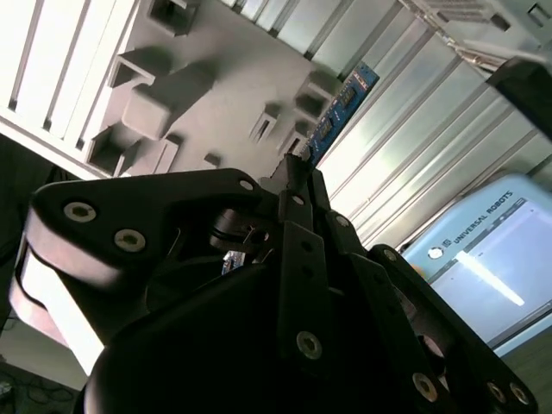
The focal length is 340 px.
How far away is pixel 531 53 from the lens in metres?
0.181

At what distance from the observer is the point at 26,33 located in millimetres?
339

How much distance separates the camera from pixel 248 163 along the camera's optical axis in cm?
39.0

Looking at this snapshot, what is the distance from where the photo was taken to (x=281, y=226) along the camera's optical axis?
0.103 m

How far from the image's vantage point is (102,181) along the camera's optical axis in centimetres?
8.5

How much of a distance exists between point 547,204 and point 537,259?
0.261ft

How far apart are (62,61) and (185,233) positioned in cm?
34.9

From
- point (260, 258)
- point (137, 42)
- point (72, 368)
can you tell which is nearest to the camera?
point (260, 258)

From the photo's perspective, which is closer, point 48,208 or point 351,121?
point 48,208

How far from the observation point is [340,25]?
317 millimetres

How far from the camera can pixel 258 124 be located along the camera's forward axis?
1.121 ft

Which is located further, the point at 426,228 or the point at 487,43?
the point at 426,228

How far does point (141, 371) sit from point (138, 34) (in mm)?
350

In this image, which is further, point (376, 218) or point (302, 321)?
point (376, 218)

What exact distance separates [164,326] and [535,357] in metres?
2.374

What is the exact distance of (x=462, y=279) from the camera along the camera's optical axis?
0.420 meters

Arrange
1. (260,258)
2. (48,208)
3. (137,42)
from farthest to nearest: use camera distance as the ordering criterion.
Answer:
(137,42) → (260,258) → (48,208)

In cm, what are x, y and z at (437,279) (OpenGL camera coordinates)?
(20.3, -9.4, -42.3)

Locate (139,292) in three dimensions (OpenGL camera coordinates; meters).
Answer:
(-0.029, -0.019, -0.074)

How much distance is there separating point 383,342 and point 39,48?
424 mm

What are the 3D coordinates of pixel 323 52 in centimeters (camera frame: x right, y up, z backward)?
(4.7, 14.7, -33.0)

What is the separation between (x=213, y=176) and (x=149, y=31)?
0.283 metres

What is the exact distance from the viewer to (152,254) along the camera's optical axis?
0.241ft
